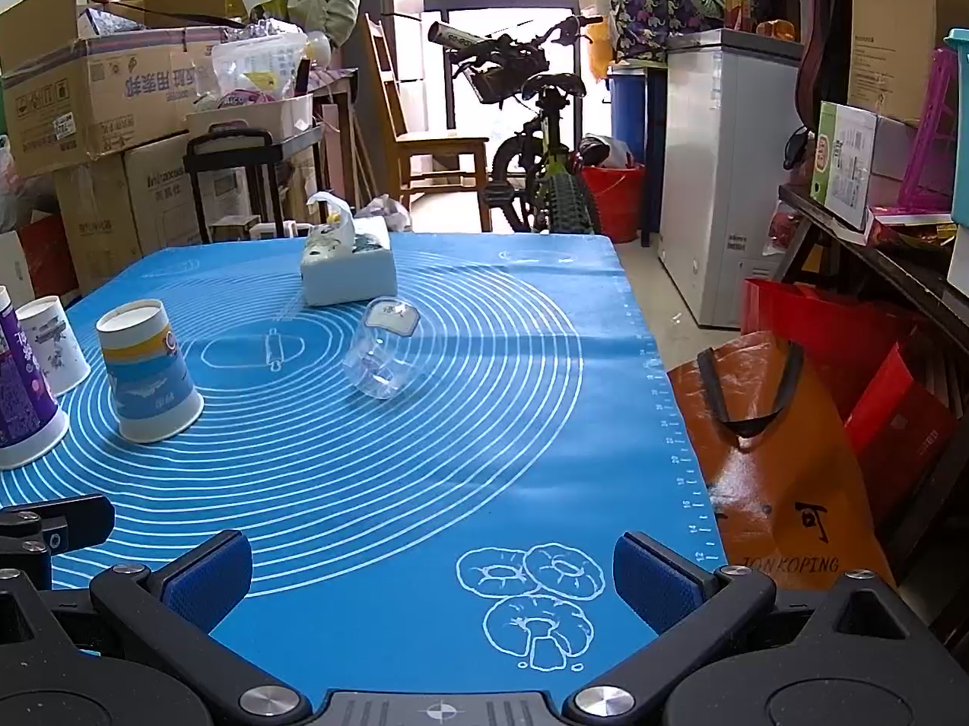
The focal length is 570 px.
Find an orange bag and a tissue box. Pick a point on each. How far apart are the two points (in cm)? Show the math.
Orange bag: at (783, 473), depth ≈ 58.1 cm
Tissue box: at (364, 274), depth ≈ 53.8 cm
Offset in the image plane ≈ 51.8 cm
Depth offset = 58.1 - 53.8 = 4.3 cm
Straight-line distance = √(offset in the image plane² + depth offset²) = √(51.8² + 4.3²) = 52.0 cm
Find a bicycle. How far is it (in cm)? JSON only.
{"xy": [554, 199], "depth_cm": 84.3}
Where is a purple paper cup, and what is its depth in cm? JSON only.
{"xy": [22, 422], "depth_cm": 34.2}
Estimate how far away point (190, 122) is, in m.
0.910
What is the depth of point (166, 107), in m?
0.929
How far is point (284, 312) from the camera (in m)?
0.545
